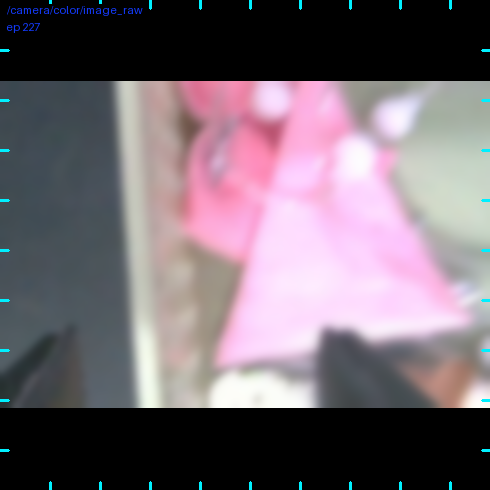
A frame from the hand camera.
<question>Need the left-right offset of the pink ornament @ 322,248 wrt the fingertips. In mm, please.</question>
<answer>Right 46mm.</answer>
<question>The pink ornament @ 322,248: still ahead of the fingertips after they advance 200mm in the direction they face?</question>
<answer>No.</answer>
